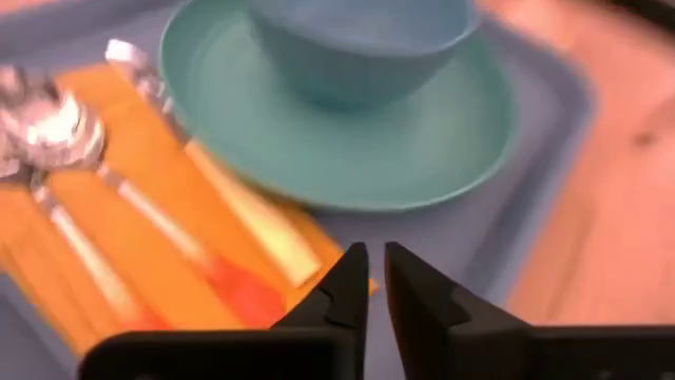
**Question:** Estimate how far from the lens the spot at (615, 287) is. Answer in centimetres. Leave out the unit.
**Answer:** 22.1

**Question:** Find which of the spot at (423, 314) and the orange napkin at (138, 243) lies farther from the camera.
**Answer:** orange napkin at (138, 243)

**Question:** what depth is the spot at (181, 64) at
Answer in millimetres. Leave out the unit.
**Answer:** 234

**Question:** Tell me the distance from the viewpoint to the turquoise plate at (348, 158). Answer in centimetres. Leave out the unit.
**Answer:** 23.2

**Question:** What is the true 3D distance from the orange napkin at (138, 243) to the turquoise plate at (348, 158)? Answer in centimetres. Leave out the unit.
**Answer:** 13.3

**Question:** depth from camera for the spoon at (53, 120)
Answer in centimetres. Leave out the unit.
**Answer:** 18.6

